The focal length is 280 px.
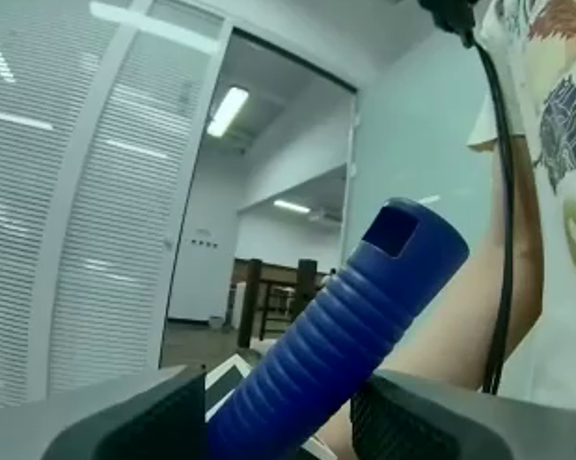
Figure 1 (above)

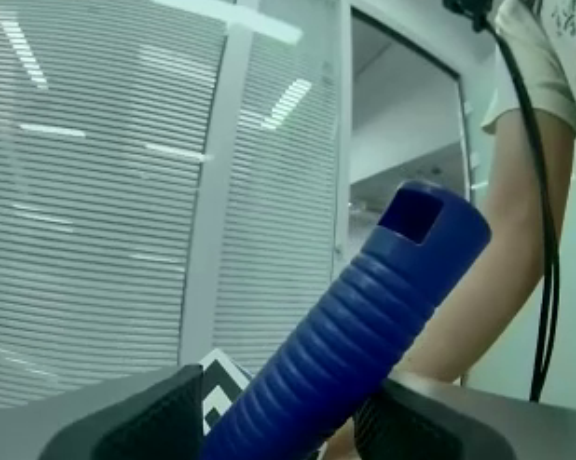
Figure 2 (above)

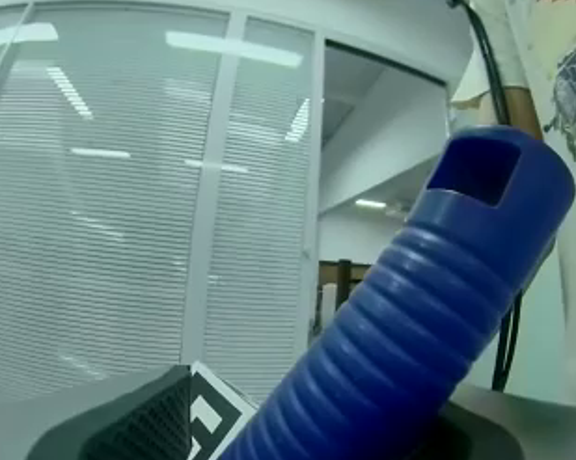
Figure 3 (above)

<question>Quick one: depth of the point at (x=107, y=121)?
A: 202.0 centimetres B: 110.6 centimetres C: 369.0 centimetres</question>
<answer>B: 110.6 centimetres</answer>
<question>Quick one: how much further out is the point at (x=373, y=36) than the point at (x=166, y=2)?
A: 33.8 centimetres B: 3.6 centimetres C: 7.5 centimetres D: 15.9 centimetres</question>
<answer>A: 33.8 centimetres</answer>
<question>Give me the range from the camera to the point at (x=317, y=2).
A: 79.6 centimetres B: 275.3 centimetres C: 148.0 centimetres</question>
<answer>C: 148.0 centimetres</answer>
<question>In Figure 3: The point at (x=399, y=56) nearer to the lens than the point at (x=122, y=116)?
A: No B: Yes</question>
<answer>A: No</answer>
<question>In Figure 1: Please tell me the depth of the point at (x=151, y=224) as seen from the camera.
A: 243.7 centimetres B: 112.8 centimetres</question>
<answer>B: 112.8 centimetres</answer>
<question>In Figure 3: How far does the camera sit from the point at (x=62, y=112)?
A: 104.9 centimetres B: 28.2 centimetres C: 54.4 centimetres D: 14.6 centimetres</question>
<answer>A: 104.9 centimetres</answer>
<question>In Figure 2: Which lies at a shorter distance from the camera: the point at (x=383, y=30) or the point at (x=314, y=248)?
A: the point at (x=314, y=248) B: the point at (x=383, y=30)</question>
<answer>A: the point at (x=314, y=248)</answer>
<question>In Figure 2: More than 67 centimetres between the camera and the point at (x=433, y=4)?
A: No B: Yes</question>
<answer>B: Yes</answer>
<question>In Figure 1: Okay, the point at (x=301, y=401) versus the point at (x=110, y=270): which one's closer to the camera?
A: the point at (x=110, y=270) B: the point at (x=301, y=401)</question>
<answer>B: the point at (x=301, y=401)</answer>
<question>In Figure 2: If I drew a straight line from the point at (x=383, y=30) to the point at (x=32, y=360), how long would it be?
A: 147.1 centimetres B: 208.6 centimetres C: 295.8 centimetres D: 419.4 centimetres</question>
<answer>B: 208.6 centimetres</answer>
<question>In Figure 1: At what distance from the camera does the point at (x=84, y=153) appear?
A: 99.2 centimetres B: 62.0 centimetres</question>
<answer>A: 99.2 centimetres</answer>
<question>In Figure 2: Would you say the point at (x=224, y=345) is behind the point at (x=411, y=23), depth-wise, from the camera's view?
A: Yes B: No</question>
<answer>B: No</answer>
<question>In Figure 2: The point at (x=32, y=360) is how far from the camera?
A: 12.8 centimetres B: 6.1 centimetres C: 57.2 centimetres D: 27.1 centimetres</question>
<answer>C: 57.2 centimetres</answer>
